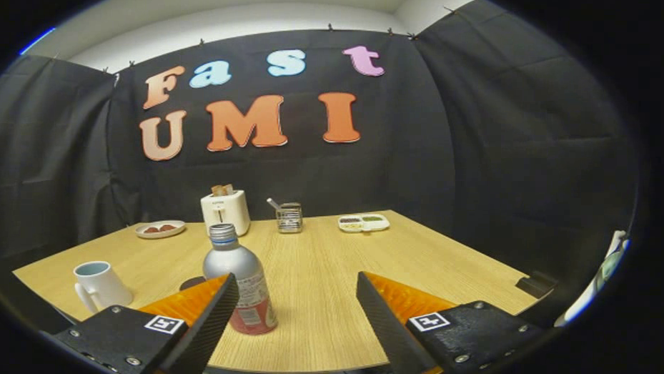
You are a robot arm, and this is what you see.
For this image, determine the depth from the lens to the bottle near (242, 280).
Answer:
20.5 centimeters
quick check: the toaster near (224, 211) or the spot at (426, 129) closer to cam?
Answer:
The toaster near (224, 211)
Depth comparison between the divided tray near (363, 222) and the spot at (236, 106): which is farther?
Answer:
The spot at (236, 106)
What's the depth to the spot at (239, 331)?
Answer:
22.7 centimeters
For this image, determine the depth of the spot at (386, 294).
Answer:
11.3 centimeters
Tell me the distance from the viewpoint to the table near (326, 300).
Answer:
32.8 centimeters
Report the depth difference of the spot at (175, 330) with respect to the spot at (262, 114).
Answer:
-85.3 centimeters
